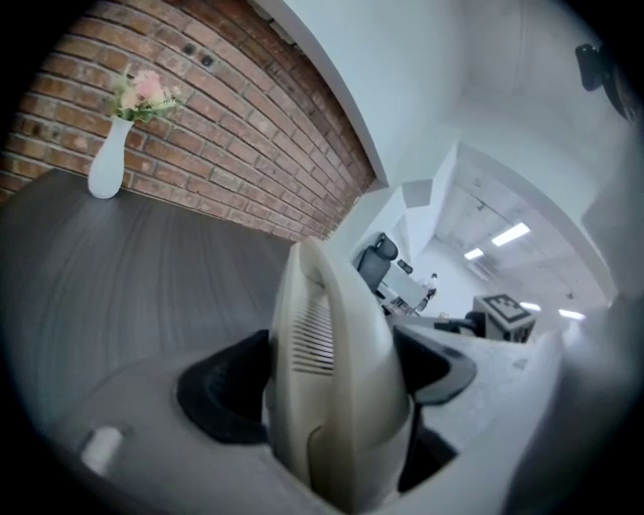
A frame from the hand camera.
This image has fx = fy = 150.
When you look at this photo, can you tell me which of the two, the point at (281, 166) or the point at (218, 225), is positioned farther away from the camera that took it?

the point at (281, 166)

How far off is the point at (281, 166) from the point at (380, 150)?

51.7 cm

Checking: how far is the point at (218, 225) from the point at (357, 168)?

81.5 cm

